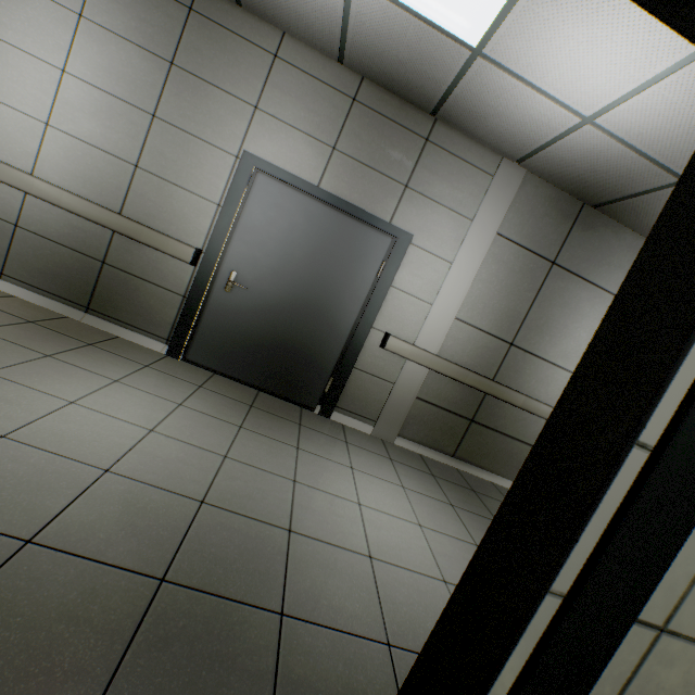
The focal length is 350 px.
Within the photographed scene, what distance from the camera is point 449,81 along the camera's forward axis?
291cm

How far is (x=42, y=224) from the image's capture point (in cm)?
332

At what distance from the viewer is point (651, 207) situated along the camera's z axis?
3346mm

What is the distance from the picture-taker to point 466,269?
3.77 meters

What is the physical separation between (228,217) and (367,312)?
1689 mm

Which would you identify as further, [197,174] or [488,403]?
[488,403]

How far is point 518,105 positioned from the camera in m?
2.83

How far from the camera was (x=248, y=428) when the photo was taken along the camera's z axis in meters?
2.87

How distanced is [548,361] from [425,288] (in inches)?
68.7

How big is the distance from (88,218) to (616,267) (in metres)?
5.57

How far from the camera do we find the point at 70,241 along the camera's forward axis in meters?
3.37

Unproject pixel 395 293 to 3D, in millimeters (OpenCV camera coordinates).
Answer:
(523, -582, 3764)

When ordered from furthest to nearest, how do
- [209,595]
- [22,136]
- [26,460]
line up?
[22,136] → [26,460] → [209,595]

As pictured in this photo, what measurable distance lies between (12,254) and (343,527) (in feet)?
13.0

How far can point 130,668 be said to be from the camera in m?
1.07

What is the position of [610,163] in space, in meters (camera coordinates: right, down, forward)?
(2.27, -1.59, 3.00)

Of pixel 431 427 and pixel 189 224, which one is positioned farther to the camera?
pixel 431 427

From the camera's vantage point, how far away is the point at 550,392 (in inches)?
164

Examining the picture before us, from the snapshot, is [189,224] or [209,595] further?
[189,224]

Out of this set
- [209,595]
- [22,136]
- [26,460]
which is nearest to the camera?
[209,595]

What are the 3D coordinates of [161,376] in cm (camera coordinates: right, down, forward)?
(-166, 26, 309)

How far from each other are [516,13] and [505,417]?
11.9ft

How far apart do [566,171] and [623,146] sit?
0.63m
